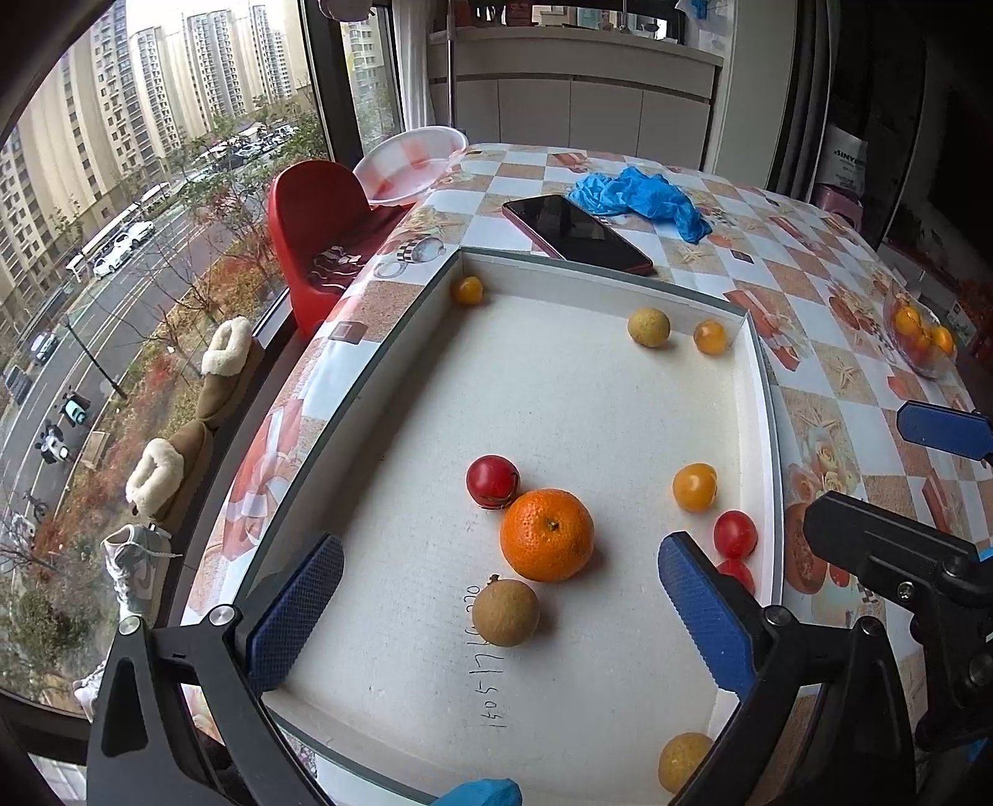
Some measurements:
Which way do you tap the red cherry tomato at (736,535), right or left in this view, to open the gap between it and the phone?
right

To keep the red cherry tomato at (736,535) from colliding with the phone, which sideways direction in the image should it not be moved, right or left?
left

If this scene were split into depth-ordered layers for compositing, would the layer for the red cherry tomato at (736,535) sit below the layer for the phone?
no

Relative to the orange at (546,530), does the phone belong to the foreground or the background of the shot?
the background

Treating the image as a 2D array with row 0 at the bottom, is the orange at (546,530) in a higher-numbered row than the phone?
no

